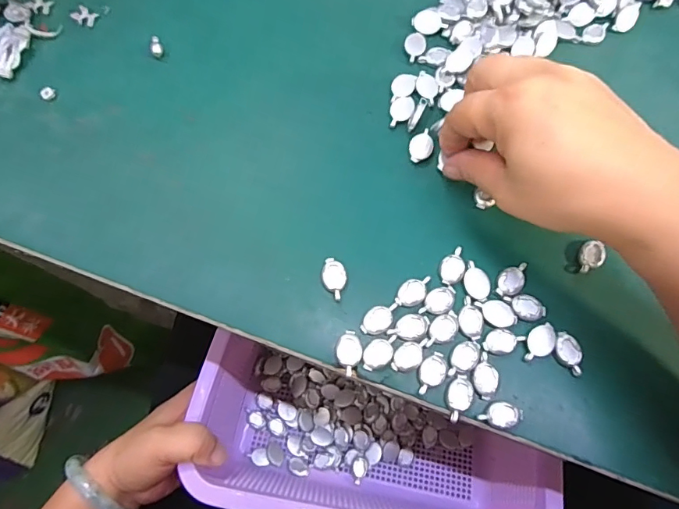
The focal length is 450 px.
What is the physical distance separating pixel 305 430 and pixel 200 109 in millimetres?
267

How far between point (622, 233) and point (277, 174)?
0.179 metres

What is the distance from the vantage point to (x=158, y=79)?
286 millimetres

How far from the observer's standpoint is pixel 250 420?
38.3cm

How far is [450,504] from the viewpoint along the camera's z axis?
1.218ft

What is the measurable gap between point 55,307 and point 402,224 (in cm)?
52.2

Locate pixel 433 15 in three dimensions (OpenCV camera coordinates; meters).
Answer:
(0.063, -0.161, 0.304)

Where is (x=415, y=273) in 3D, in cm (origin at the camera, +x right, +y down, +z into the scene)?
(4.3, 1.1, 25.3)

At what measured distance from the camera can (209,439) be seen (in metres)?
0.307

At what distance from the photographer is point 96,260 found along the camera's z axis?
0.250 meters

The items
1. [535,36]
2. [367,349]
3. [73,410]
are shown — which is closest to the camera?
[367,349]

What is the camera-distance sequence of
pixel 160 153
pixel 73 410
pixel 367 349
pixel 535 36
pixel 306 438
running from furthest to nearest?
pixel 73 410
pixel 306 438
pixel 535 36
pixel 160 153
pixel 367 349

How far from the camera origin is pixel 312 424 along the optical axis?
385 mm

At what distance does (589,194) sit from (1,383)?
0.806 meters

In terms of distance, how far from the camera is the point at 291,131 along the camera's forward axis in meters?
0.279

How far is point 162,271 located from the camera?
0.820 ft

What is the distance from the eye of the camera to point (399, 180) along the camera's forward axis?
276 millimetres

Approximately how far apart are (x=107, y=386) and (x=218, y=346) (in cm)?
74.6

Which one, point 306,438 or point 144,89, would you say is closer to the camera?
point 144,89

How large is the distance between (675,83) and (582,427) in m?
0.241

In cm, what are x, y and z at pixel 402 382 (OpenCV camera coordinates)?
(3.3, 6.8, 23.8)

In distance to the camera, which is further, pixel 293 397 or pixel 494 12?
pixel 293 397

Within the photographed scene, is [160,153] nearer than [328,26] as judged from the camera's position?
Yes
